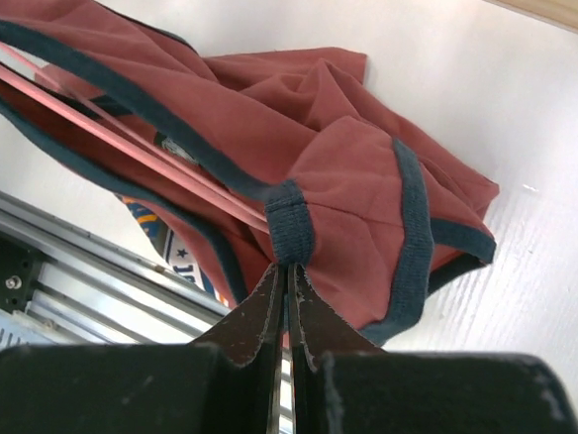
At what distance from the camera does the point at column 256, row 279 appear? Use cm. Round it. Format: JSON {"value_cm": 26}
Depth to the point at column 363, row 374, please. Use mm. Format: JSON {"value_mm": 32}
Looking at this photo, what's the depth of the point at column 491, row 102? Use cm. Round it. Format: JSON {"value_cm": 29}
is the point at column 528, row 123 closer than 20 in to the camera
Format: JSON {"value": true}
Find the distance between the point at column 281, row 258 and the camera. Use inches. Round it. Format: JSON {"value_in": 6}
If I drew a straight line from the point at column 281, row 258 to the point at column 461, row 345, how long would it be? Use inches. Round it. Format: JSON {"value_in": 9}
